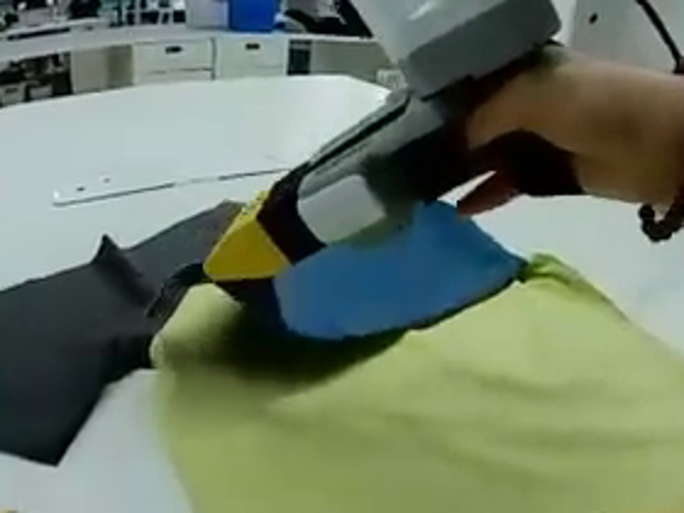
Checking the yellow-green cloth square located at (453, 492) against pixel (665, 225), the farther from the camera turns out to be the yellow-green cloth square located at (453, 492).
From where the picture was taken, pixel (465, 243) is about 0.45 meters away.
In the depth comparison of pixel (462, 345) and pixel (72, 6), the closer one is pixel (462, 345).
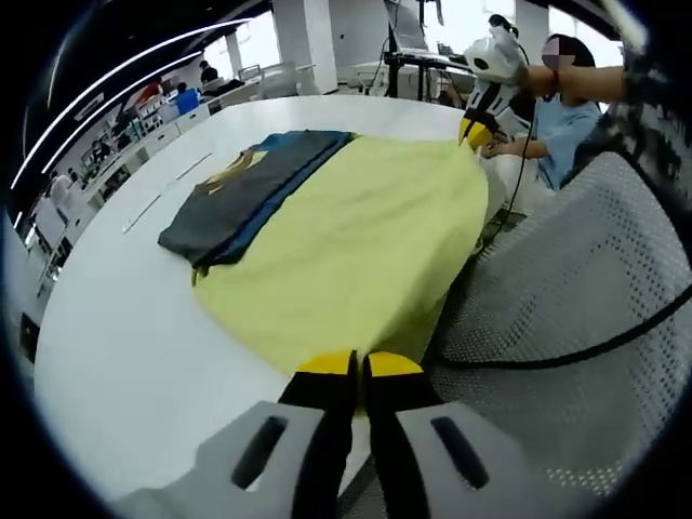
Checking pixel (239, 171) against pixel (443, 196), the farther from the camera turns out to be pixel (239, 171).
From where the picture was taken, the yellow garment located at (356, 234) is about 0.20 meters away.
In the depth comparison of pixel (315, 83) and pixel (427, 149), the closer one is pixel (427, 149).
